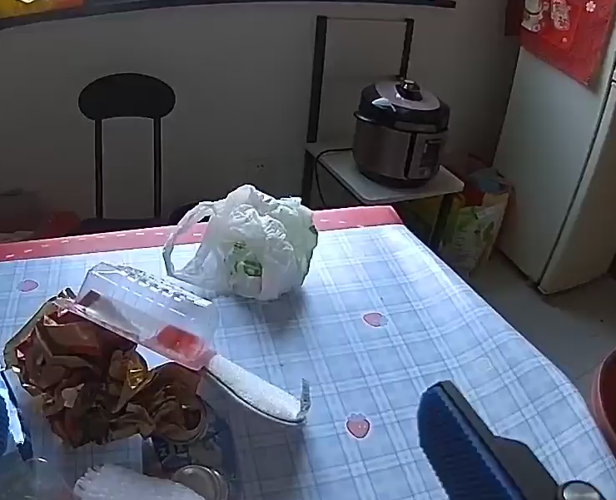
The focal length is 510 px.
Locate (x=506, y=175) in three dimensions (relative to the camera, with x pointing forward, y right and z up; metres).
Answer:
(1.919, 0.798, 0.287)

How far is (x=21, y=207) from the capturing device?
1.309 meters

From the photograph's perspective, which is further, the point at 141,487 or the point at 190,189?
the point at 190,189

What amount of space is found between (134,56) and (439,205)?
3.519 ft

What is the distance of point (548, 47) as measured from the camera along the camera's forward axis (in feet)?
5.073

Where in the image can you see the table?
[422, 379]

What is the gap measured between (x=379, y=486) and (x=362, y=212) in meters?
0.462

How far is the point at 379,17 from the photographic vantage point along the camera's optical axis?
1.545m

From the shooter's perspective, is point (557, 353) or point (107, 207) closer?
point (107, 207)

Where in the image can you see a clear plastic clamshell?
[146,308]

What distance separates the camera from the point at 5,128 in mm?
1197

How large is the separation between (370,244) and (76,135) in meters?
0.984

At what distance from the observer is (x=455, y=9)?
1.647 meters

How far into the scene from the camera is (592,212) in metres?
1.642

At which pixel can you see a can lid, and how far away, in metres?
(202, 485), 0.405 metres

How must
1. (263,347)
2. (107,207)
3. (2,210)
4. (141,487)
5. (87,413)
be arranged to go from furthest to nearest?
(107,207), (2,210), (263,347), (87,413), (141,487)

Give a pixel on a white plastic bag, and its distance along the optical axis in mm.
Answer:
[248,242], 613 mm

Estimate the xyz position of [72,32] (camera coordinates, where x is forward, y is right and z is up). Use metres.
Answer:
(1.146, -0.595, 0.575)

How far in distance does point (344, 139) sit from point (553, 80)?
79.5cm

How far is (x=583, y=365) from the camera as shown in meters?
1.583

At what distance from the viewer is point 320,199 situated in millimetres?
1758
